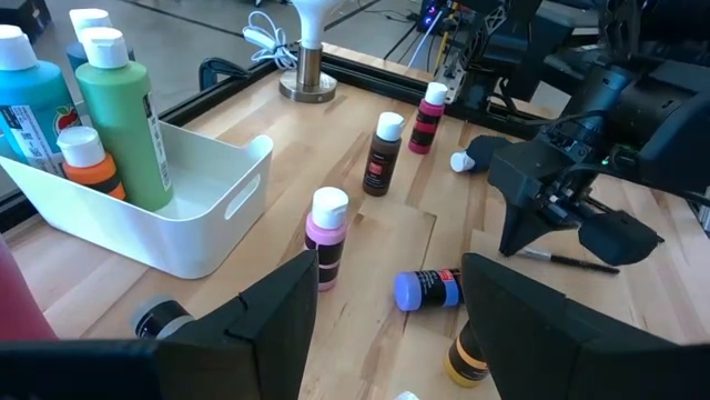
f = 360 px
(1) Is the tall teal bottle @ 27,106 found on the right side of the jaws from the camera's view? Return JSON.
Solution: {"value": false}
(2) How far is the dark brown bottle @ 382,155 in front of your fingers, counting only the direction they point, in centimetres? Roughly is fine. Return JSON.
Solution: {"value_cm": 30}
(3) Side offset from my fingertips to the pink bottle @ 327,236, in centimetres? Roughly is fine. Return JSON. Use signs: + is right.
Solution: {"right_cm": -3}
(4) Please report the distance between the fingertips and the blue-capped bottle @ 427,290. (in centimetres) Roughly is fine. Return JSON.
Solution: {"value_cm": 21}
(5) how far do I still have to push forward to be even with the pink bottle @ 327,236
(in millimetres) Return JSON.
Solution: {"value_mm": 158}
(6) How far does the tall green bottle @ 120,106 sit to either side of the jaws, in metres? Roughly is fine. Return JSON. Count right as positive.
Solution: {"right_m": -0.20}
